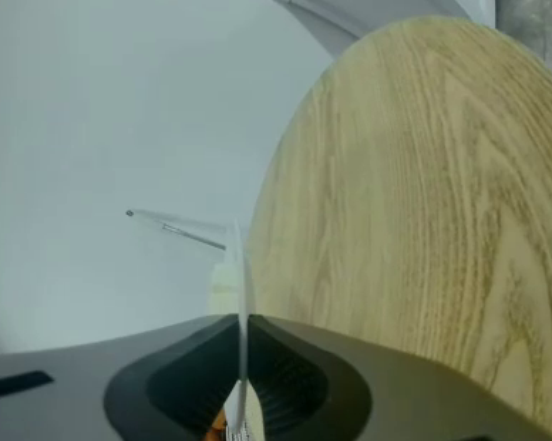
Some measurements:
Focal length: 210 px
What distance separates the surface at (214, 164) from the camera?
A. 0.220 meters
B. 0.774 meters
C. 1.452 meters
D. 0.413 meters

B. 0.774 meters

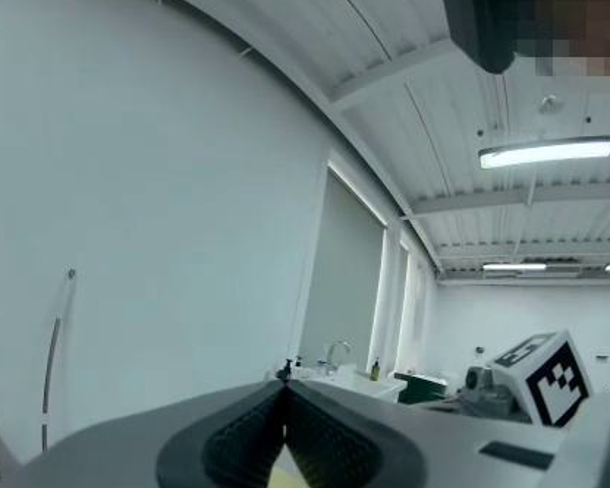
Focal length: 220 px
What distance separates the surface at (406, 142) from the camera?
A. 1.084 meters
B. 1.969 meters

B. 1.969 meters

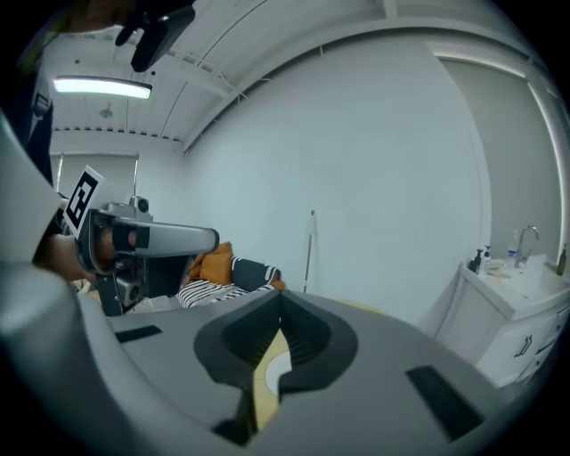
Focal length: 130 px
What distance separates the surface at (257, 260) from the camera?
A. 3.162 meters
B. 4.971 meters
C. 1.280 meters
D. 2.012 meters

C. 1.280 meters

